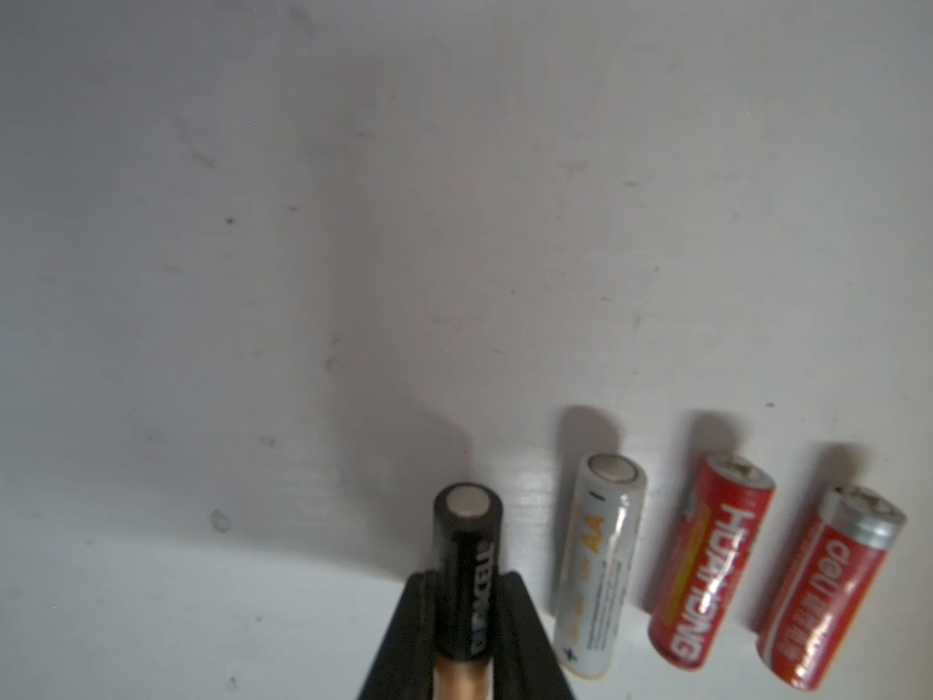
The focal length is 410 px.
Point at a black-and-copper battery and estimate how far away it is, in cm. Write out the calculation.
Pixel: (466, 507)
Opposite edges: (437, 599), (492, 599)
Span in pixels = 492 − 437 = 55 px
Real span ≈ 1.1 cm
Depth = focal length × real span / span in pixels = 410 × 1.1 / 55 = 8.2 cm
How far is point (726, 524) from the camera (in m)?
0.084
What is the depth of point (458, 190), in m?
0.074
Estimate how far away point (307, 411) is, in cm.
8.5
